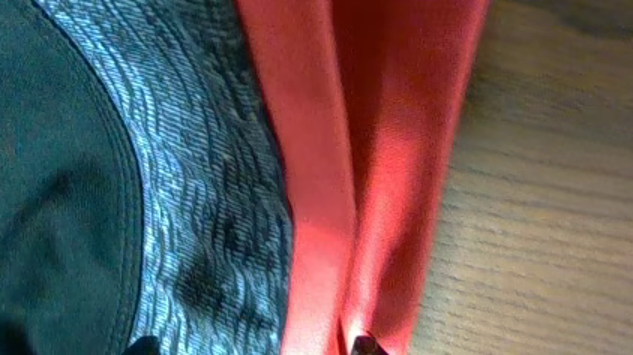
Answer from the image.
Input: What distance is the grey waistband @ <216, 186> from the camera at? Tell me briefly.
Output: The depth is 126 mm.
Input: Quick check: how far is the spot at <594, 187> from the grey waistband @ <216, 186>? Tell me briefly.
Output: About 91 mm, straight-line.
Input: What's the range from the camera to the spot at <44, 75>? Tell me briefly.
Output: Around 123 mm.
